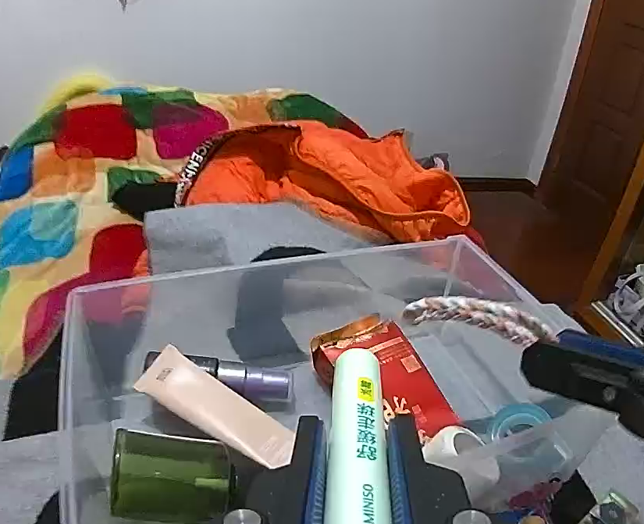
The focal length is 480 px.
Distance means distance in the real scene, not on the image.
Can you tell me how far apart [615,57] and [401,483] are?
2412 mm

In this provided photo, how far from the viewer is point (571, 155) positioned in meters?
2.181

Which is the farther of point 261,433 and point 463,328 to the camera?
point 463,328

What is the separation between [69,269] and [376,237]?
0.377 m

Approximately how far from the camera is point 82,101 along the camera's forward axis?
0.801 m

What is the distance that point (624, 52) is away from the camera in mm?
1751

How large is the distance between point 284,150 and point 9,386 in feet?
1.392

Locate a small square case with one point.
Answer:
(613, 515)

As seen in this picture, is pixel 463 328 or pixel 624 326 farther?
pixel 624 326

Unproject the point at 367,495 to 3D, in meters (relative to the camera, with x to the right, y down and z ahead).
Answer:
(0.009, 0.050, 0.094)

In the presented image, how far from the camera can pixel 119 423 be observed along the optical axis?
25.7 cm

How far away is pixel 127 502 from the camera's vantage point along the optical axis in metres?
0.168

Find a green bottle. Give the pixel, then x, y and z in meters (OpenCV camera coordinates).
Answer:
(172, 472), at (-0.065, 0.087, 0.181)

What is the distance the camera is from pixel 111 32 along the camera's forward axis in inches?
55.51

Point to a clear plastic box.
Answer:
[281, 265]

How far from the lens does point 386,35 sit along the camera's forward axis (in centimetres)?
178.7

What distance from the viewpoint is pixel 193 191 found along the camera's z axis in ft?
1.897

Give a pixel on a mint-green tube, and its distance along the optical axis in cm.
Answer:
[357, 507], 9.1 cm

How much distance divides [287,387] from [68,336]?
0.128 meters

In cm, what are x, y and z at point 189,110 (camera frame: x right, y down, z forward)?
(-25.4, -29.0, 86.0)

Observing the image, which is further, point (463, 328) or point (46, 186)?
point (46, 186)

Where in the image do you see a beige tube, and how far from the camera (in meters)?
(211, 402), 0.244 meters
